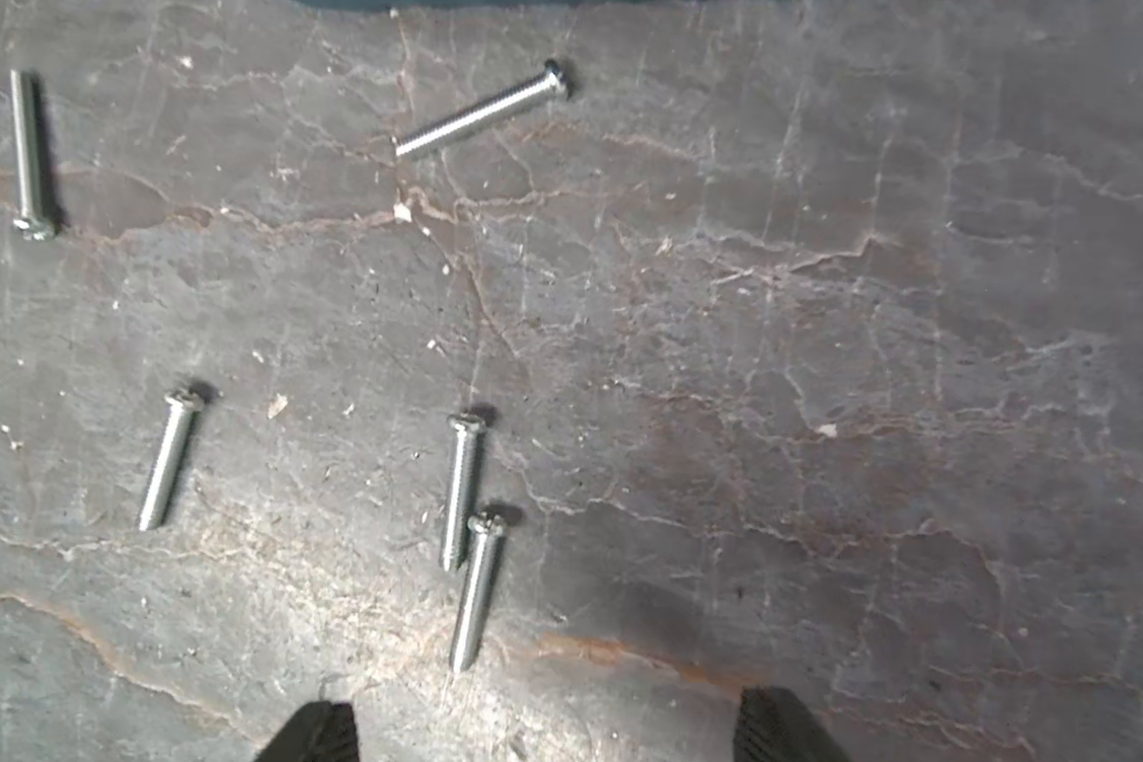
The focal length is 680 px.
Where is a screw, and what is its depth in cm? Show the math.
Location: (185, 402)
Edges: (139, 529), (189, 389)
Size in pixels = √((189 - 139)² + (529 - 389)²) = 149 px
Actual size ≈ 3.5 cm
Depth = focal length · actual size / size in pixels = 680 · 3.5 / 149 = 16.0 cm
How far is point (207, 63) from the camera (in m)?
0.181
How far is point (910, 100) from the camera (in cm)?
15.5
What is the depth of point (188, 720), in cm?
17.0
